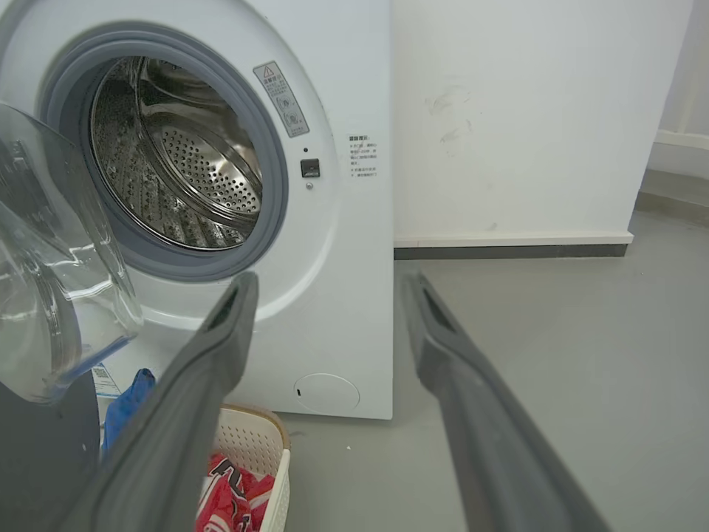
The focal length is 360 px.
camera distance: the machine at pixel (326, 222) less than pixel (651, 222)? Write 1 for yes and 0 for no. 1
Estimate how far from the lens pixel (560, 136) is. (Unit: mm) approximately 959 millimeters
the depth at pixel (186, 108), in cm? approximately 77.1 centimeters
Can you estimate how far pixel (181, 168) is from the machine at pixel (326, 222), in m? approximately 0.562 meters
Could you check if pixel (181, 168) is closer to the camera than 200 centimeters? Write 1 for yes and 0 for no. 1
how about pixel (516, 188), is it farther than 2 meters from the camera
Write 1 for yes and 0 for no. 0
